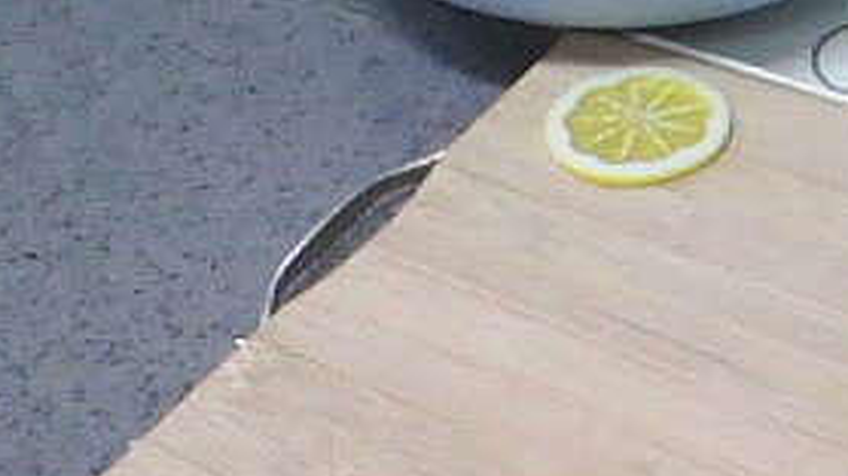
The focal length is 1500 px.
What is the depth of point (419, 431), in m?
0.402
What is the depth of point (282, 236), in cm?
48.4
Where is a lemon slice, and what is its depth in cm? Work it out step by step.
Position in the image: (632, 126)
Endpoints: (547, 126), (730, 126)
Apparent span = 730 - 547 = 183 px
True span ~ 5.8 cm
Distance from the camera = focal length * true span / apparent span = 1500 * 5.8 / 183 = 47.5 cm
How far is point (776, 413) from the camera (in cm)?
39.5
